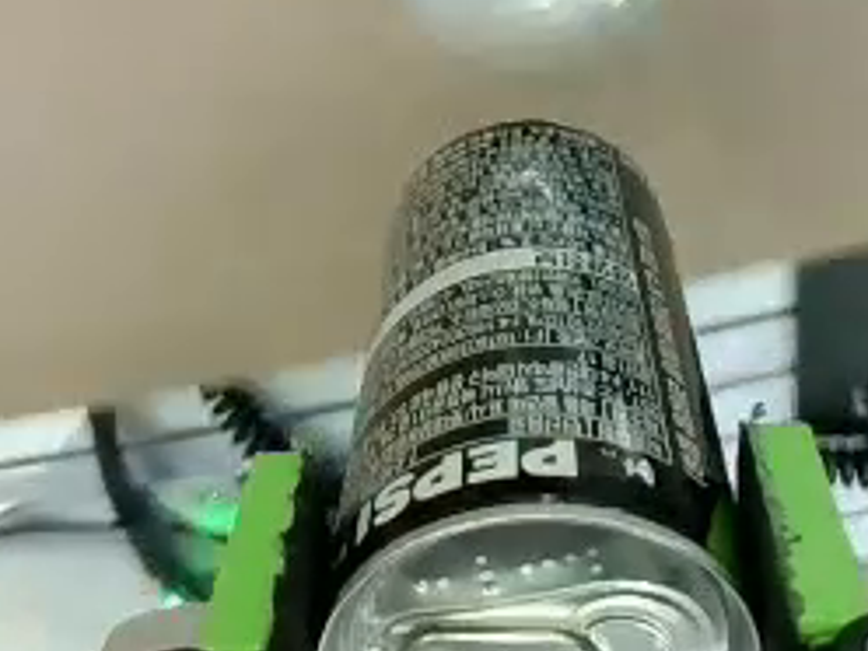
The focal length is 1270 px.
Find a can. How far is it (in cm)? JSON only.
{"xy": [533, 638], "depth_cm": 12.5}
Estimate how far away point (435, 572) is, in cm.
12.4
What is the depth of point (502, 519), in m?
0.122
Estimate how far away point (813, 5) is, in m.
0.349
